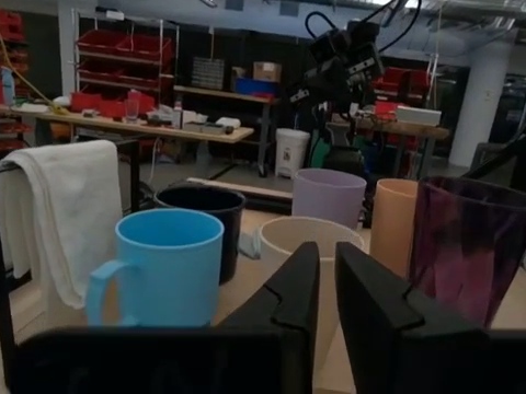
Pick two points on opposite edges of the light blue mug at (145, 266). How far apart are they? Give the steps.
Actual span ≈ 9.1 cm
Edge pixels: (101, 266), (219, 268)
Span in pixels = √((219 − 101)² + (268 − 266)²) = 118 px
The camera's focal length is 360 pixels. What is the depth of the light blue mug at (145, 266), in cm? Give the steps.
Distance from the camera = focal length × actual span / span in pixels = 360 × 9.1 / 118 = 27.8 cm
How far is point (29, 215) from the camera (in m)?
0.274
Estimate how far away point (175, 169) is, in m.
4.428
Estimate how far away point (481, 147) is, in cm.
166.4
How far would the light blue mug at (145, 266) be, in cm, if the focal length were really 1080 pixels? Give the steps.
Distance from the camera = focal length × actual span / span in pixels = 1080 × 9.1 / 118 = 83.3 cm
